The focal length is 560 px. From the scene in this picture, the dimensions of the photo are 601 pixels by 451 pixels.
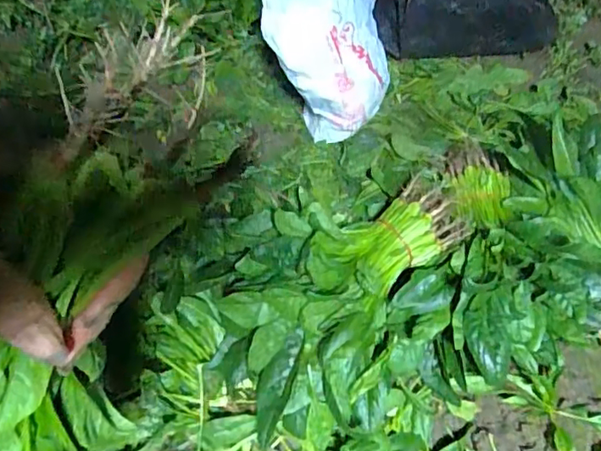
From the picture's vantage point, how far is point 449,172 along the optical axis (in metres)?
0.773

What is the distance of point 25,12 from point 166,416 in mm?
744

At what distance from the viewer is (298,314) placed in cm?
59.8

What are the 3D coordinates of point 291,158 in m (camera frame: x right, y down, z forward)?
(-0.011, -0.106, 0.881)

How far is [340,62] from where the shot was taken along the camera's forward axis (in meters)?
0.738

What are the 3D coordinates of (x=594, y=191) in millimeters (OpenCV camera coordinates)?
(373, -44, 683)

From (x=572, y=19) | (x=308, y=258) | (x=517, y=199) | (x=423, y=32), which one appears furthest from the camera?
(x=572, y=19)

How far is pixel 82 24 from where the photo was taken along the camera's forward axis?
1026mm

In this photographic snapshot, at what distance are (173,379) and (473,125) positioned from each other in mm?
583

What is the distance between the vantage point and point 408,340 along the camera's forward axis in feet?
2.057

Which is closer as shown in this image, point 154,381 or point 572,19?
point 154,381

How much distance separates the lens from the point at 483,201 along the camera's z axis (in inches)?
27.27

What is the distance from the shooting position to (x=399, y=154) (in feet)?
2.820

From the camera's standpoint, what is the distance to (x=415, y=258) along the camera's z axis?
2.219ft

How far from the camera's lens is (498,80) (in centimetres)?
96.2

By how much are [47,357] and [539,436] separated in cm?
61.0

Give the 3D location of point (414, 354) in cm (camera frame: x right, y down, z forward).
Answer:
(12.7, 14.0, 62.4)

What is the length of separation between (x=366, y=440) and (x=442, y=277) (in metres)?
0.192

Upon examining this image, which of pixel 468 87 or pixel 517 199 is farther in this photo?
pixel 468 87

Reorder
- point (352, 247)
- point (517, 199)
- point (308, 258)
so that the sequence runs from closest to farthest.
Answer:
point (308, 258) → point (352, 247) → point (517, 199)

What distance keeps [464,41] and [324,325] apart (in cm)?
59.4

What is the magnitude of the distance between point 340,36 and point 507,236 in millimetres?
340

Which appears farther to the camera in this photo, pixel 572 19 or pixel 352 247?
pixel 572 19
